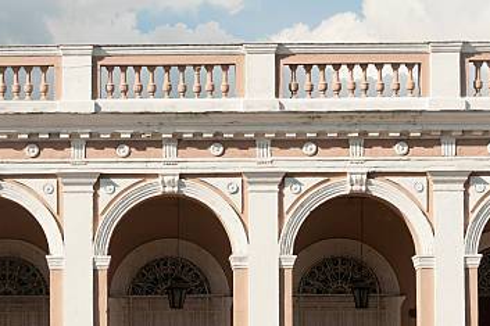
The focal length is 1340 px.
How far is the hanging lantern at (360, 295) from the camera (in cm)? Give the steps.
Endpoints: (361, 282), (361, 309)
Actual span ≈ 39.9 cm
Apparent span = 309 - 282 = 27 px
Distance = focal length * actual span / apparent span = 1340 * 39.9 / 27 = 1980.2 cm
